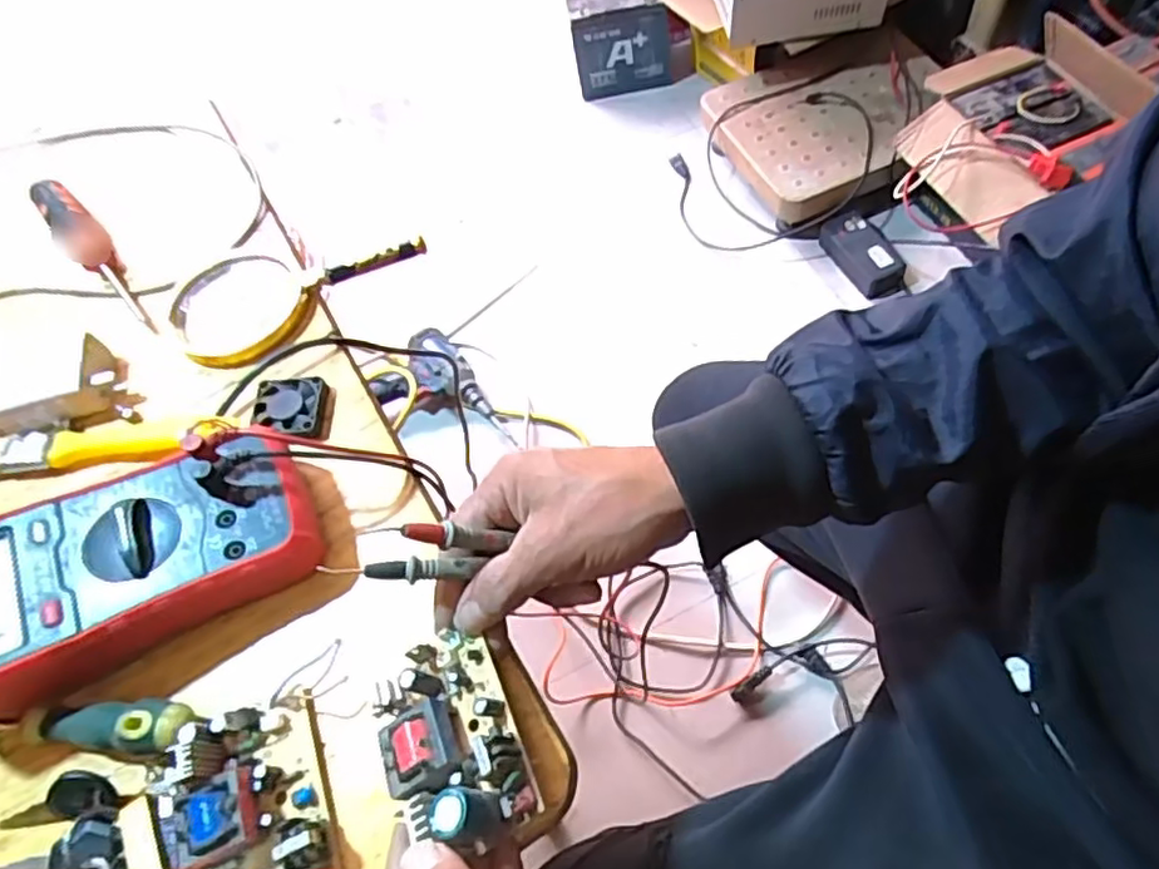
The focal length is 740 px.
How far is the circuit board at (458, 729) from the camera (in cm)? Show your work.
Edge pixels: (412, 647), (485, 849)
True span across the view ≈ 9.5 cm
Span in pixels = sqrt((485 - 412)^2 + (849 - 647)^2) = 215 px
Distance = focal length * true span / span in pixels = 740 * 9.5 / 215 = 32.7 cm
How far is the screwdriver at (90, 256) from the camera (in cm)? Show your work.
Edge pixels: (31, 185), (157, 330)
True span across the view ≈ 13.4 cm
Span in pixels = sqrt((157 - 31)^2 + (330 - 185)^2) = 192 px
Distance = focal length * true span / span in pixels = 740 * 13.4 / 192 = 51.6 cm
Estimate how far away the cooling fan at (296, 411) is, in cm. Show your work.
Edge pixels: (252, 408), (330, 408)
True span across the view ≈ 4.8 cm
Span in pixels = 330 - 252 = 78 px
Distance = focal length * true span / span in pixels = 740 * 4.8 / 78 = 45.5 cm
